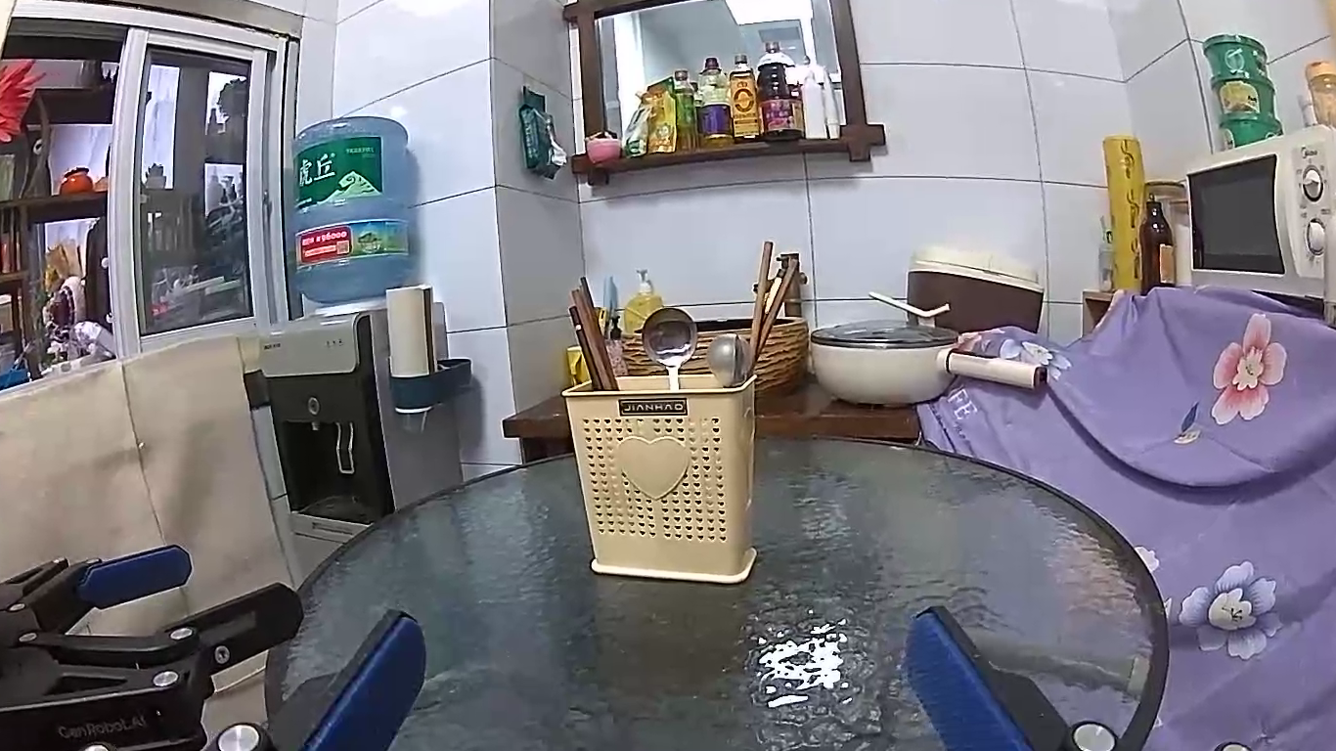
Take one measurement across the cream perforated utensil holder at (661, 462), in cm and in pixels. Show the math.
Physical size ≈ 13.5 cm
Edges: (581, 479), (752, 478)
Size in pixels = √((752 − 581)² + (479 − 478)²) = 171 px
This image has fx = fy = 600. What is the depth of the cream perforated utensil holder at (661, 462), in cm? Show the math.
Distance = focal length × physical size ÷ size in pixels = 600 × 13.5 ÷ 171 = 47.4 cm
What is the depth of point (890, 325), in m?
1.091
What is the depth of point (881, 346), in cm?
95.6
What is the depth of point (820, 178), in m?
1.328
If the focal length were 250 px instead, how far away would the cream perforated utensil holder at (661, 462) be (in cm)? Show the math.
Distance = focal length × physical size ÷ size in pixels = 250 × 13.5 ÷ 171 = 19.7 cm
